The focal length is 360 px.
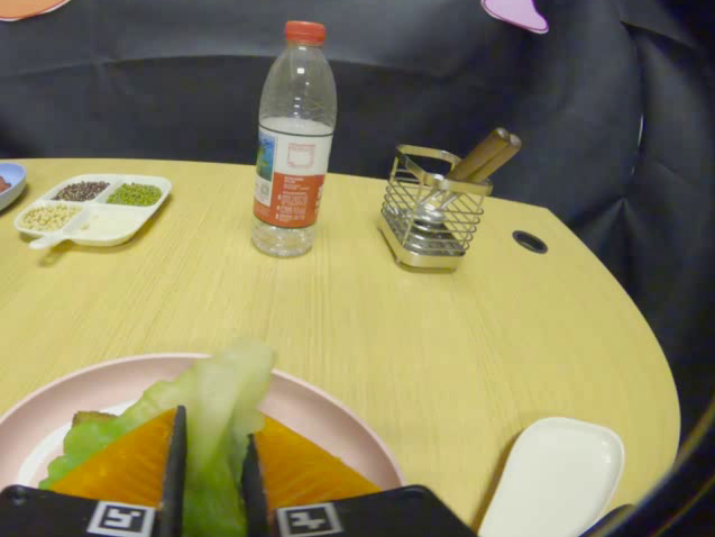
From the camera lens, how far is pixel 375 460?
0.15m

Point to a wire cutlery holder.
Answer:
[428, 208]

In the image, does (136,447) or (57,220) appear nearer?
(136,447)

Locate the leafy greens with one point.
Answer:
(216, 404)

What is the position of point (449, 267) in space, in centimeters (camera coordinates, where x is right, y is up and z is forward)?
(10.1, 0.0, 38.2)

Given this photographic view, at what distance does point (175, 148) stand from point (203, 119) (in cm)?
8.6

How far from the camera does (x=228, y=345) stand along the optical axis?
23.1 centimetres

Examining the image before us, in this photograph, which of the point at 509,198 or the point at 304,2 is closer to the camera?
the point at 304,2

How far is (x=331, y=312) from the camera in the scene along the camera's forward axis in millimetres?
289

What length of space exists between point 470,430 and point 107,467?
214 millimetres

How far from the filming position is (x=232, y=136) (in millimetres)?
595

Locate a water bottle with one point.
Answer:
(294,146)

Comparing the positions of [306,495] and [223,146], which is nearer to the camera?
[306,495]

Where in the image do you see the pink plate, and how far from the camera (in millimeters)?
[25, 433], 107 millimeters

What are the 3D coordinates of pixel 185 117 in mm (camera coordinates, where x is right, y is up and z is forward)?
(-291, 320, 549)

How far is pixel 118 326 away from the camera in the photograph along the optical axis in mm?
214

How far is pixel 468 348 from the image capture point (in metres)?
0.29

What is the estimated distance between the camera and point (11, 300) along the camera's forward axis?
0.19 m

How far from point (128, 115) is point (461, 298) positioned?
0.65 meters

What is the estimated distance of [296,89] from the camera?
24.6 cm

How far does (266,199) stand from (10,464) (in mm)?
299
